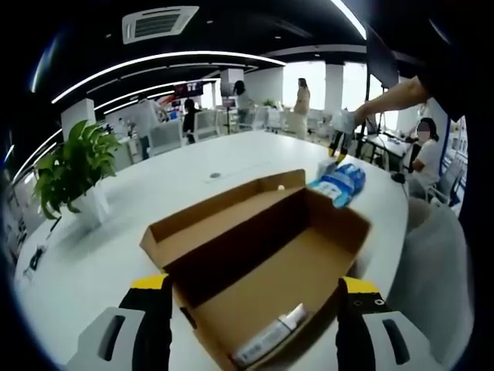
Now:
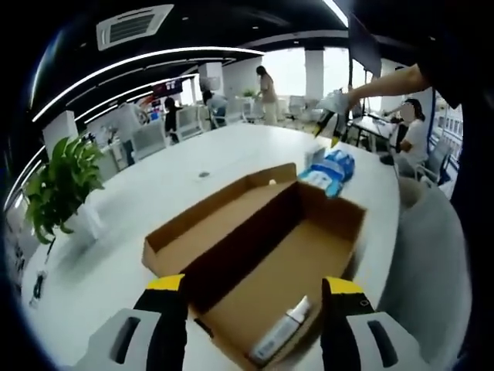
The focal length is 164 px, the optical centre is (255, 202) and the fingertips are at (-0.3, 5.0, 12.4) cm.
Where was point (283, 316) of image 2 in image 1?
[275, 321]
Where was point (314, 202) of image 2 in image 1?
[321, 210]
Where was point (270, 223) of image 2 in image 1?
[274, 226]
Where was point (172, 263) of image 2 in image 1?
[169, 253]
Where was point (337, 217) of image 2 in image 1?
[343, 228]
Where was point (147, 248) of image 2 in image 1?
[149, 236]
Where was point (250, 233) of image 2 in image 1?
[251, 233]
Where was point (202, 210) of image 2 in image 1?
[209, 207]
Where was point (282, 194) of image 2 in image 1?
[288, 198]
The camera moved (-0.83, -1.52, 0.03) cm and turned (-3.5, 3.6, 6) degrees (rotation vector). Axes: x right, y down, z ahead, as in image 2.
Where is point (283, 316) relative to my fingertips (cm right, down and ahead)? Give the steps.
In image 1: (275, 321)
Lens distortion: large, but it has little effect on this depth
Without the rotation = (275, 321) rotated by (3.5, -3.6, -6) degrees = (275, 303)
Disparity in y = 303 - 316 = -13 px
Pixels from centre = 303 - 202 = 101 px
Depth = (focal length · move down - pixels from centre · move ahead) / disparity = (164 · (-1.52) - 101 · 0.03) / (-13) = (-249.28 - 3.03) / (-13) = -252.31 / (-13) = 19.4 cm
Right of the camera ≈ 4.1 cm
Down from the camera ≈ 16.4 cm
From the fingertips = (right, down, depth) - fingertips = (4.1, 16.4, 19.4) - (-0.3, 5.0, 12.4) = (4.4, 11.4, 7.0) cm
Between the fingers? no
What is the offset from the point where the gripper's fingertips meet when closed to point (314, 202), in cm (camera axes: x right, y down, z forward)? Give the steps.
In image 1: (321, 210)
Lens distortion: small
Without the rotation = (321, 210) rotated by (3.5, -3.6, -6) degrees = (309, 194)
Disparity in y = 194 - 202 = -8 px, too small to triangulate
Depth by eye ≈ 31.6 cm
Right of the camera ≈ 11.9 cm
Down from the camera ≈ -0.2 cm
From the fingertips = (right, down, depth) - fingertips = (11.9, -0.2, 31.6) - (-0.3, 5.0, 12.4) = (12.2, -5.2, 19.2) cm
Between the fingers? no
